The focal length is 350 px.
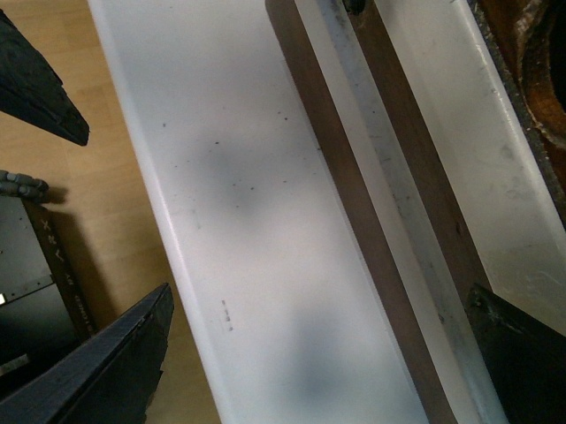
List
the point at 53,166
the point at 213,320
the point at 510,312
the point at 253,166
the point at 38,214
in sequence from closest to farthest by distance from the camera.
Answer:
the point at 510,312
the point at 213,320
the point at 253,166
the point at 38,214
the point at 53,166

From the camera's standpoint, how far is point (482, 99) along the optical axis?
10.1 centimetres

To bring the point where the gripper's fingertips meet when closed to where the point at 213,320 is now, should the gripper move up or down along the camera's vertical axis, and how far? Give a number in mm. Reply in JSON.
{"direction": "down", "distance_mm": 46}

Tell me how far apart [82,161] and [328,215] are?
2.988ft

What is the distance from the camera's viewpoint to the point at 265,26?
0.273m

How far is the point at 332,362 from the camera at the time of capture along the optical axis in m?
0.239

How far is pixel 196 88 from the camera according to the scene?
0.839 feet

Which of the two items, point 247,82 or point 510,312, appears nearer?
point 510,312

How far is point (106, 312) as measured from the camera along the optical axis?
2.924 feet

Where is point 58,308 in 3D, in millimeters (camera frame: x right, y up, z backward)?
(-468, -193, -727)

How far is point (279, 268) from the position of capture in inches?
9.58

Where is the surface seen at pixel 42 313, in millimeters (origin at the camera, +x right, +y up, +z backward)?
(-499, -201, -721)

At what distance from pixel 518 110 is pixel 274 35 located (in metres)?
0.218

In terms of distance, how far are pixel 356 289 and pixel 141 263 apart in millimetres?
808

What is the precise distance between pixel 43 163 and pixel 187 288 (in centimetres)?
91.9

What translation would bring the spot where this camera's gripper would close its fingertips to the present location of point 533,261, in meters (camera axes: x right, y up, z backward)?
(0.065, 0.010, 0.000)

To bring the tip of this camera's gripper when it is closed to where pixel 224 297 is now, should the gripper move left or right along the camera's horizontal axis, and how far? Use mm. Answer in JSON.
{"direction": "left", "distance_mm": 47}

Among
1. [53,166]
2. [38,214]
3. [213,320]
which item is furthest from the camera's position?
[53,166]

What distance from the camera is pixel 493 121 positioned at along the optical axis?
100 millimetres

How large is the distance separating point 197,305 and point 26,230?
0.711m

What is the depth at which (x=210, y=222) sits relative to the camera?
0.242m

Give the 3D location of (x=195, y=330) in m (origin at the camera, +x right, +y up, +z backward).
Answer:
(-0.058, -0.076, -0.232)

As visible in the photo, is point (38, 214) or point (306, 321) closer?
point (306, 321)

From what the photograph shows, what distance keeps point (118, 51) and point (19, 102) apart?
172mm

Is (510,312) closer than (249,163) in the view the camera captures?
Yes

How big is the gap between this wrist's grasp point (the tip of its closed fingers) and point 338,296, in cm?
15.3

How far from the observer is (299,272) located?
0.804 feet
